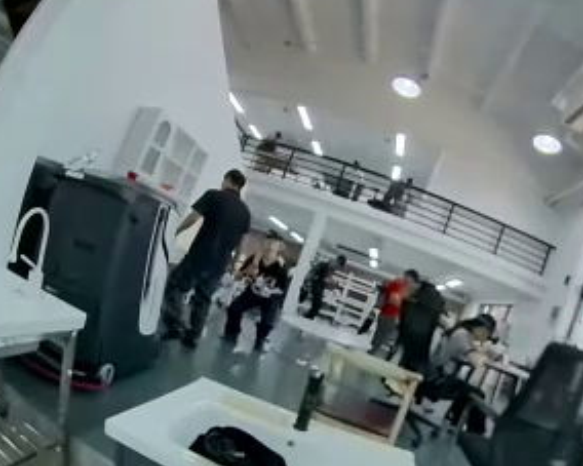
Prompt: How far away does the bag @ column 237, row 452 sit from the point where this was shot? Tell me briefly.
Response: Approximately 0.52 m.

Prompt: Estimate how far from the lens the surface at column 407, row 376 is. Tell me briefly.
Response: Depth: 0.98 m.

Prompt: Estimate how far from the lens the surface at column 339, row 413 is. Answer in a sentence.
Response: Its depth is about 1.09 m.

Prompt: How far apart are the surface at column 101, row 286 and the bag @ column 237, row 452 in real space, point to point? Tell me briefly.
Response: Close to 1.37 m.

